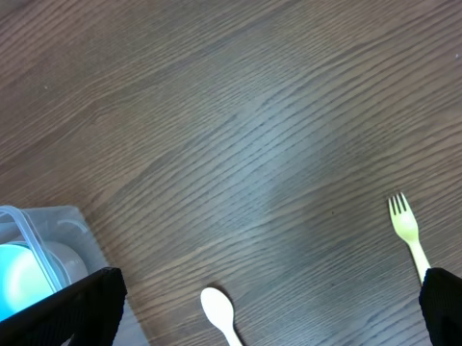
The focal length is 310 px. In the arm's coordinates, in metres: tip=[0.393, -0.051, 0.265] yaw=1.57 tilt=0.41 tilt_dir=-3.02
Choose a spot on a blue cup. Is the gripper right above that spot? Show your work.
Blue cup: at (6, 284)
Spot straight below the gripper: (281, 197)
Gap right in the picture ≈ -0.327 m
Gap up in the picture ≈ -0.108 m
Picture right, in the arm's axes = (cos(yaw), sin(yaw)) = (cos(1.57), sin(1.57)) = (0.001, 1.000)
Picture up, in the arm's axes = (-sin(yaw), cos(yaw)) = (-1.000, 0.001)
Move = gap right × picture right + gap up × picture up = -0.327 × (0.001, 1.000) + (-0.108) × (-1.000, 0.001) = (0.108, -0.327) m
Goal = tip + move = (0.393, -0.051) + (0.108, -0.327) = (0.501, -0.378) m
Length of the move = √(0.108² + (-0.327)²) = 0.344 m
Lined up (within 0.02 m)? 0.344 ≥ 0.02, so no
